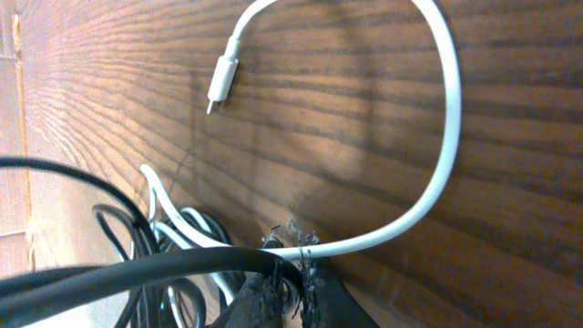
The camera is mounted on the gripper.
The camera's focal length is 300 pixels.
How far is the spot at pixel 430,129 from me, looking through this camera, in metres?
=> 0.070 m
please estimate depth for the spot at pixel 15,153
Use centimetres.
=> 63.3 cm
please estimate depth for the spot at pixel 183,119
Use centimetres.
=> 15.1 cm
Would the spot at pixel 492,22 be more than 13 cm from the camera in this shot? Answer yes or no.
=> no
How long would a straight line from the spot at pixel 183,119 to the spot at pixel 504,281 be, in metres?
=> 0.142 m
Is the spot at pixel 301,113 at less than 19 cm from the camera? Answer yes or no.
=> yes
